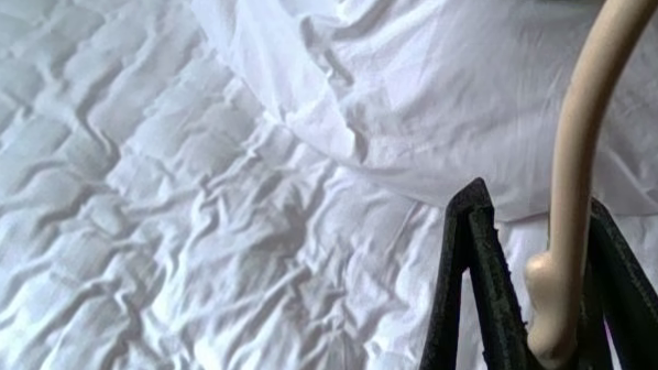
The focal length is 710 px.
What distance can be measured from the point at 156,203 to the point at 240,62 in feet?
0.781

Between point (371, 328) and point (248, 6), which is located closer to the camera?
point (371, 328)

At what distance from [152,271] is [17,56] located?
1.206 ft

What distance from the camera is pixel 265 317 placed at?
824 millimetres

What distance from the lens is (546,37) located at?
0.837m

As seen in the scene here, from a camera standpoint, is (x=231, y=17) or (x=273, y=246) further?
(x=231, y=17)

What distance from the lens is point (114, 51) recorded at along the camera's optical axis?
105.2cm

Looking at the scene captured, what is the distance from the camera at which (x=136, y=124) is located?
0.980 metres

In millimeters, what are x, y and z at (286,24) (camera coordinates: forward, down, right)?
(947, -202, -48)

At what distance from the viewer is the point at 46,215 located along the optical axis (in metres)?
0.882

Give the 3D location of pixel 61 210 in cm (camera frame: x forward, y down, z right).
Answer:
(88.7, 3.2, -29.8)

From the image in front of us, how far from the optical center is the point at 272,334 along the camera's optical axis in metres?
0.810

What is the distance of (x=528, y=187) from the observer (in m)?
0.896

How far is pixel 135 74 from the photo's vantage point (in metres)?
1.031

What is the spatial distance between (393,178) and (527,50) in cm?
23.6

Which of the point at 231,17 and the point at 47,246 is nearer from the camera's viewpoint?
the point at 47,246

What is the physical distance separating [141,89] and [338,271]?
1.206 feet
